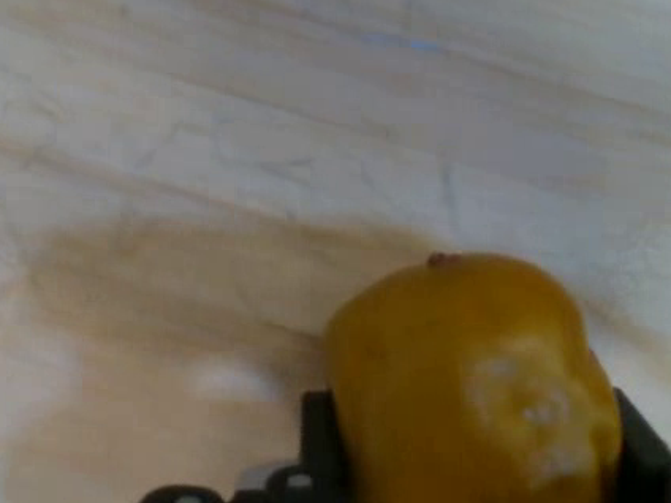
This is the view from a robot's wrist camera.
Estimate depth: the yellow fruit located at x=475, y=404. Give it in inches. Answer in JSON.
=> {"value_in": 6.0}
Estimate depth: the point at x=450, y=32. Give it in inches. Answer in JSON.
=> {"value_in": 9.1}
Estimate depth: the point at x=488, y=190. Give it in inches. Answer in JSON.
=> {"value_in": 9.0}
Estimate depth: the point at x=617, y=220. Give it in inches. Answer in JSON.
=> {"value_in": 9.1}
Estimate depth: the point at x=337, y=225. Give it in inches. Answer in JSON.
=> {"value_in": 8.9}
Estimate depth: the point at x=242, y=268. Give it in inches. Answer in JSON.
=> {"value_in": 8.8}
